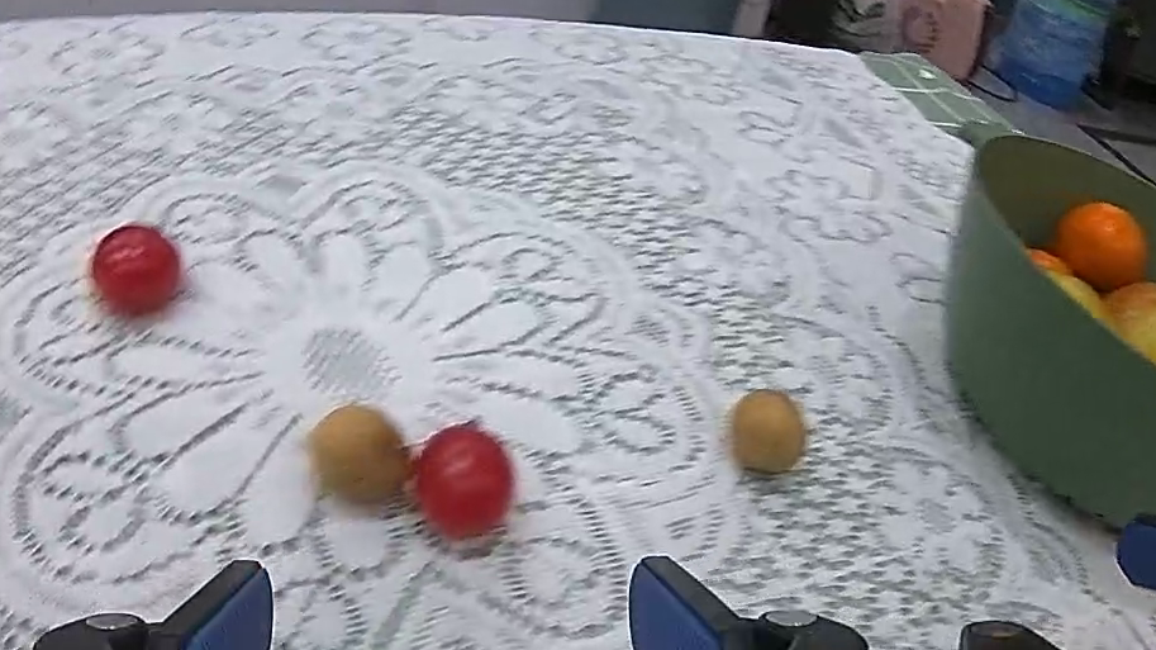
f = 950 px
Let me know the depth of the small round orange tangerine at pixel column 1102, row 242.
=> Close to 14in.
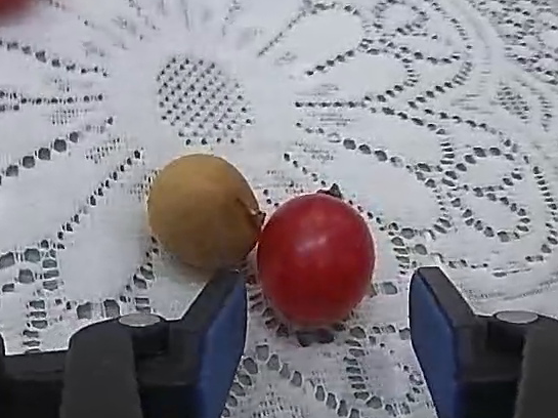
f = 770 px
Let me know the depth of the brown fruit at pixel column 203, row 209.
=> Close to 7in.
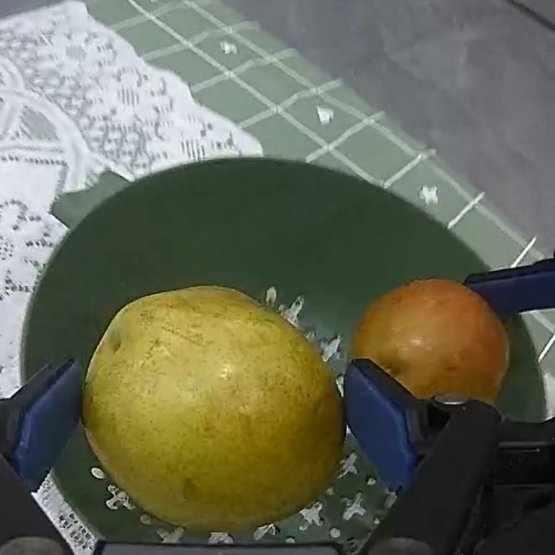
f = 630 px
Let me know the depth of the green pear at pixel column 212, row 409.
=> Close to 5in.
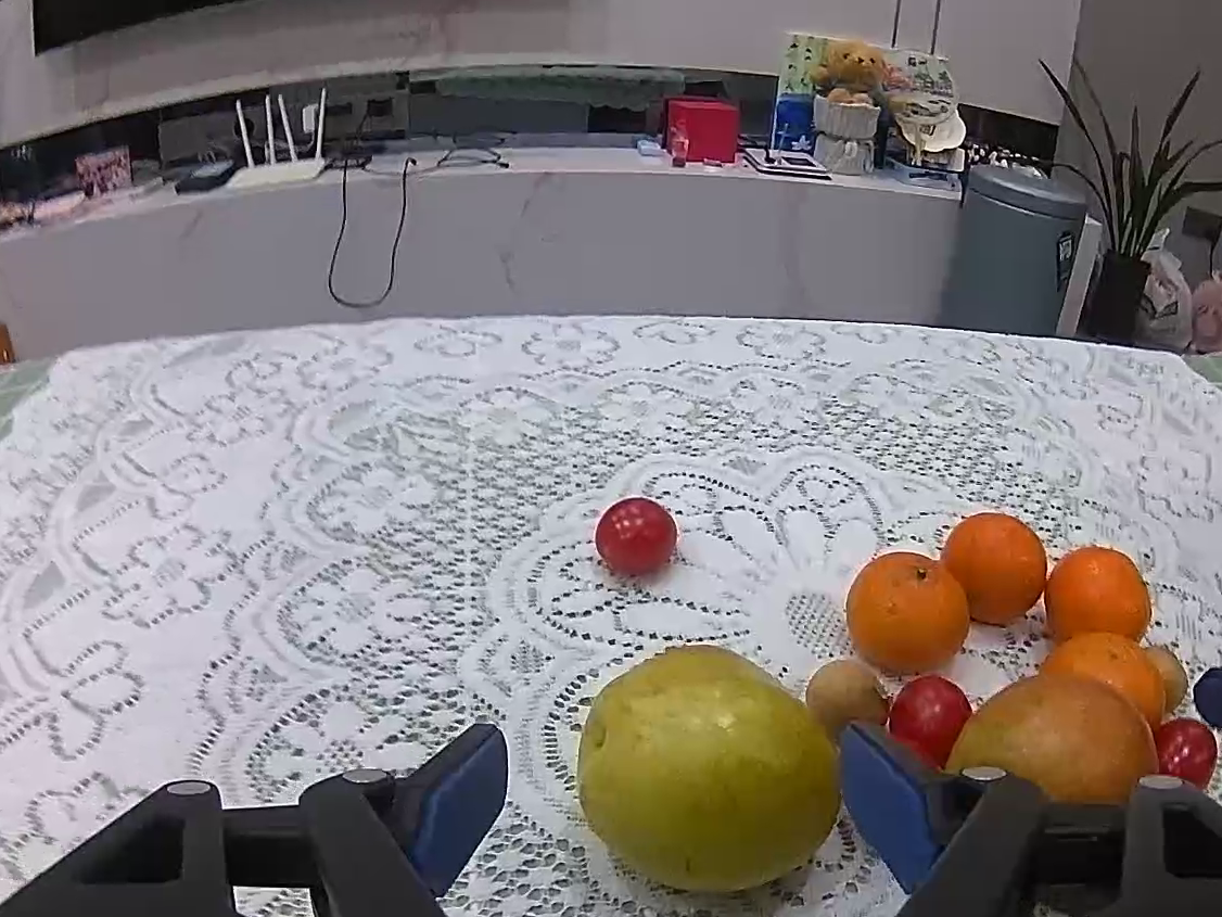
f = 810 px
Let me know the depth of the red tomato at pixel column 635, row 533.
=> Close to 12in.
